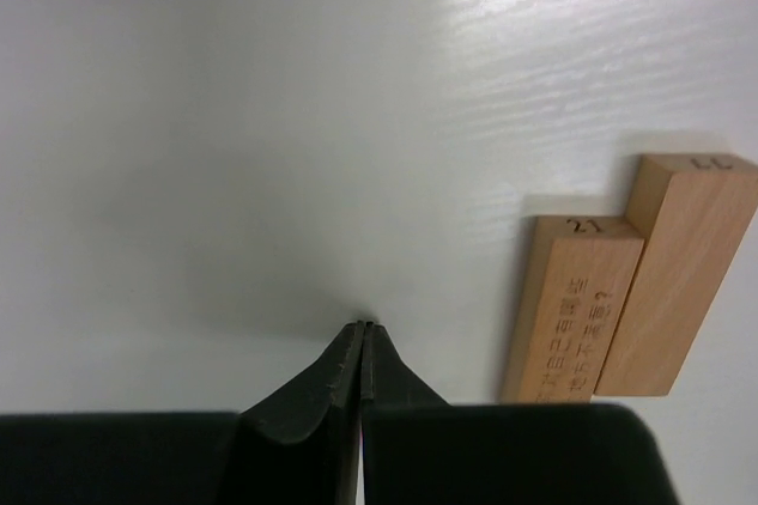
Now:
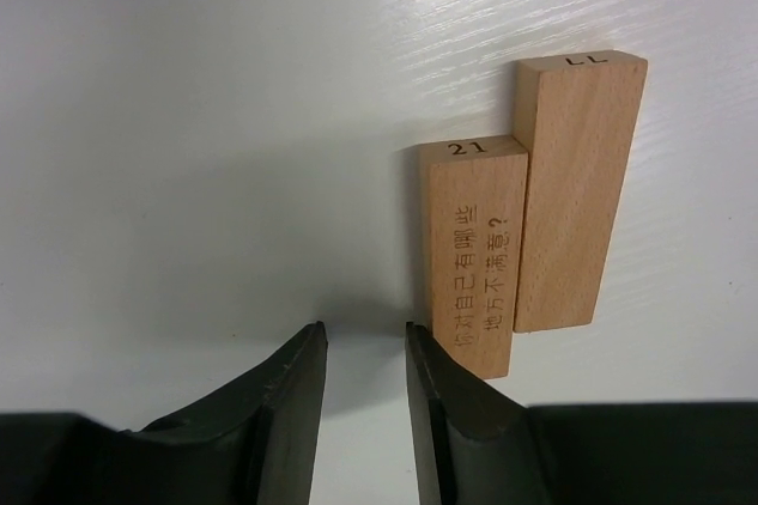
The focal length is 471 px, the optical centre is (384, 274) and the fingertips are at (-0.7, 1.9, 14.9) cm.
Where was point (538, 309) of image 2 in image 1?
[621, 377]
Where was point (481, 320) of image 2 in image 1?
[567, 380]
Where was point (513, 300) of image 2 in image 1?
[599, 366]
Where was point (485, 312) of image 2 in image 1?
[572, 374]
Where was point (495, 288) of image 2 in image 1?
[586, 354]
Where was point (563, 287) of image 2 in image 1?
[649, 360]
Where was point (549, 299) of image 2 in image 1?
[633, 369]
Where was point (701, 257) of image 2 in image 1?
out of view
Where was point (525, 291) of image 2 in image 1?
[613, 359]
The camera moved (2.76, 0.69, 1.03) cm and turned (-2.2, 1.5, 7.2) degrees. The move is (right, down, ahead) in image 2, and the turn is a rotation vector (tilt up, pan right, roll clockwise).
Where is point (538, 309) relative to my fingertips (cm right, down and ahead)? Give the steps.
Match in image 1: (621, 377)
Lens distortion: small
Corrected for the turn = (621, 377) rotated by (2.2, -1.5, -7.2) degrees = (614, 328)
Parallax in x = 614 - 538 = 76 px
Pixels from centre = 614 - 384 = 230 px
Depth = (focal length · move right - pixels from centre · move ahead) / parallax = (471 · 2.76 - 230 · 1.03) / 76 = (1299.96 - 236.9) / 76 = 1063.06 / 76 = 14.0 cm
Right of the camera = (x - centre x) · depth / focal length = (538 - 384) · 14.0 / 471 = 4.6 cm
Down from the camera = (y - centre y) · depth / focal length = (309 - 274) · 14.0 / 471 = 1.0 cm
From the fingertips = (right, down, depth) - fingertips = (4.6, 1.0, 14.0) - (-0.7, 1.9, 14.9) = (5.3, -0.9, -0.9) cm
Between the fingers? no
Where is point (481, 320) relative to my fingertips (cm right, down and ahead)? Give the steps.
Match in image 1: (567, 380)
Lens distortion: small
Corrected for the turn = (567, 380) rotated by (2.2, -1.5, -7.2) degrees = (562, 338)
Parallax in x = 562 - 481 = 81 px
Pixels from centre = 562 - 384 = 178 px
Depth = (focal length · move right - pixels from centre · move ahead) / parallax = (471 · 2.76 - 178 · 1.03) / 81 = (1299.96 - 183.34) / 81 = 1116.62 / 81 = 13.8 cm
Right of the camera = (x - centre x) · depth / focal length = (481 - 384) · 13.8 / 471 = 2.8 cm
Down from the camera = (y - centre y) · depth / focal length = (320 - 274) · 13.8 / 471 = 1.3 cm
From the fingertips = (right, down, depth) - fingertips = (2.8, 1.3, 13.8) - (-0.7, 1.9, 14.9) = (3.5, -0.6, -1.1) cm
Between the fingers? maybe
